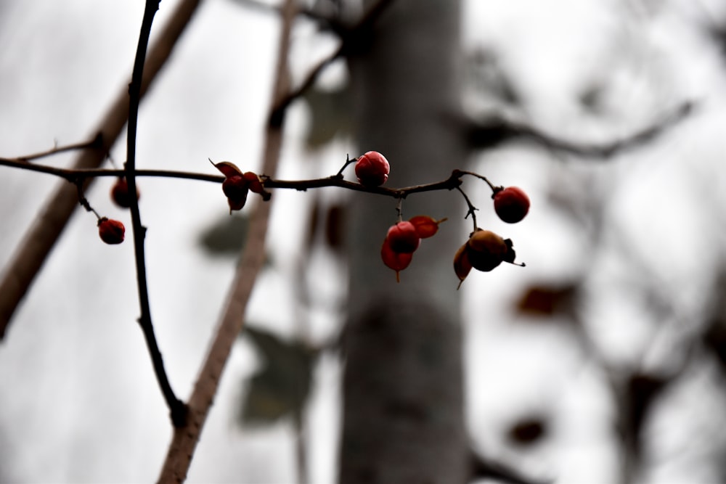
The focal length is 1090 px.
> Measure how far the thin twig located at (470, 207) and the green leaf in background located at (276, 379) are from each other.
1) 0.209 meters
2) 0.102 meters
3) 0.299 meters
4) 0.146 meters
3) 0.299 meters
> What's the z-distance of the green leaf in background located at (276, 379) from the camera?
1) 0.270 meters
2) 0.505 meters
2) 0.505 meters
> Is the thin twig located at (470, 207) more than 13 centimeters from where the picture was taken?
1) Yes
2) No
1) Yes
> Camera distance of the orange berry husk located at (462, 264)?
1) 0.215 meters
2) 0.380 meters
1) 0.215 meters
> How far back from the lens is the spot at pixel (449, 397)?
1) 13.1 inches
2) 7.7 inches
1) 13.1 inches
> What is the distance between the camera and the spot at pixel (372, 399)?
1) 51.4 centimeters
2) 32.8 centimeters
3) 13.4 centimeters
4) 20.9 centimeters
2) 32.8 centimeters
